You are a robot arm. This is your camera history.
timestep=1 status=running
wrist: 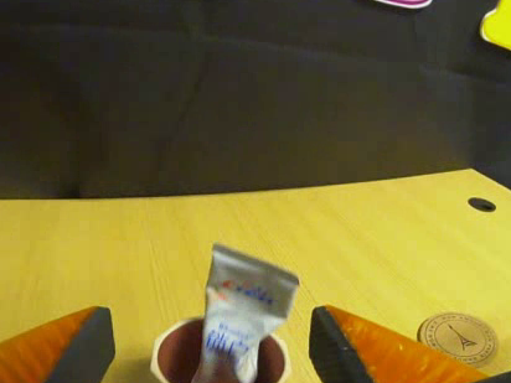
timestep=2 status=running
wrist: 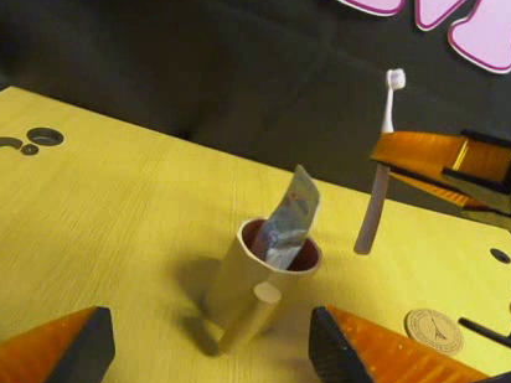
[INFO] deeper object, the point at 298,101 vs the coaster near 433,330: The point at 298,101
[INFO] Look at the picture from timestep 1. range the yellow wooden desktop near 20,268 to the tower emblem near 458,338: 0.426 m
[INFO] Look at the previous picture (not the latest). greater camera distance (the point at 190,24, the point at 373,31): The point at 373,31
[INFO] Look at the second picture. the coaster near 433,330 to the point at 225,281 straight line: 0.278 m
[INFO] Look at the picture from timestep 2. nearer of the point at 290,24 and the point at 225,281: The point at 225,281
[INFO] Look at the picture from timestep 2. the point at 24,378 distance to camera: 0.087 m
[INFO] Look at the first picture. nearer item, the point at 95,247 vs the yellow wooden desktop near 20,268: The yellow wooden desktop near 20,268
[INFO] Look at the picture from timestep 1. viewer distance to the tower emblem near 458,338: 0.327 m
